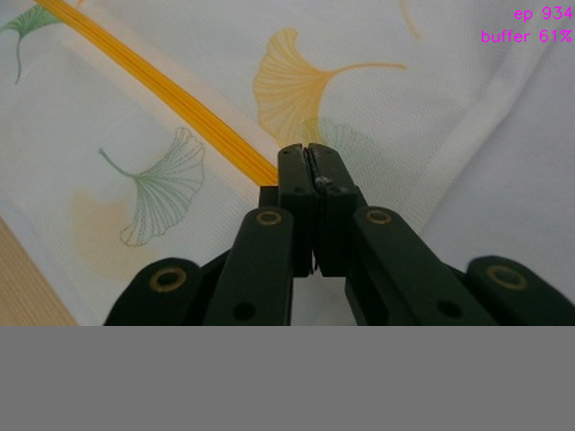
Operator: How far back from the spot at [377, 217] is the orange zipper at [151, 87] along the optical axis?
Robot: Roughly 86 mm.
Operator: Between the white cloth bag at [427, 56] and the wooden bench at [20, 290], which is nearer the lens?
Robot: The white cloth bag.
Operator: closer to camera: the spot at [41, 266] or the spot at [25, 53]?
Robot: The spot at [41, 266].
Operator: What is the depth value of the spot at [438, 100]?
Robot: Roughly 121 mm.
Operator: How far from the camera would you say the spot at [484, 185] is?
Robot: Roughly 110 mm.
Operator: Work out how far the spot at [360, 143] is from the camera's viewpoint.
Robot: Roughly 124 mm.
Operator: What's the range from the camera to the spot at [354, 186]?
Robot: Roughly 78 mm.
